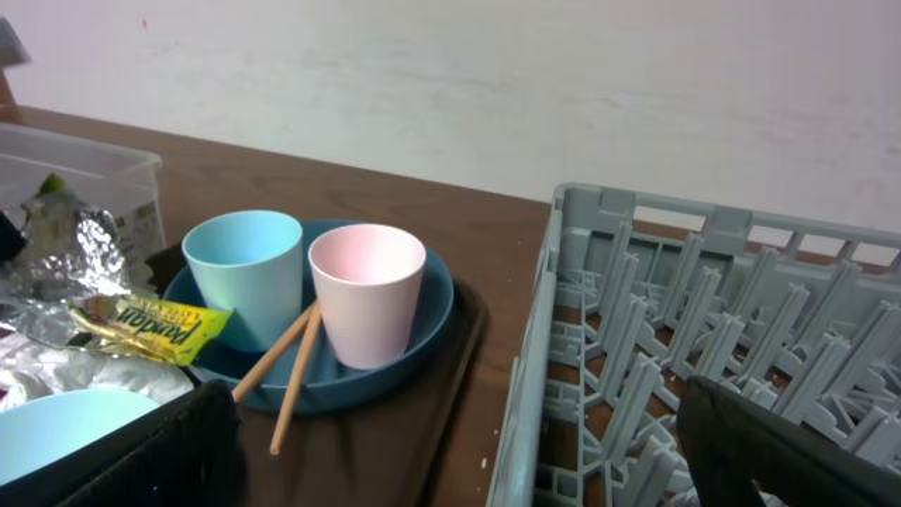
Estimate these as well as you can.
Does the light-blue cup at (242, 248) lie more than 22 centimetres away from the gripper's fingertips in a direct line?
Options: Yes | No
Yes
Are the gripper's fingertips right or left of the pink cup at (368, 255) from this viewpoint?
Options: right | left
right
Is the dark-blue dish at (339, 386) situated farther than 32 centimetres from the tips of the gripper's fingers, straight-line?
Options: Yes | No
No
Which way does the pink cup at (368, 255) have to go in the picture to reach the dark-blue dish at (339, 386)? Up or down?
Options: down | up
down
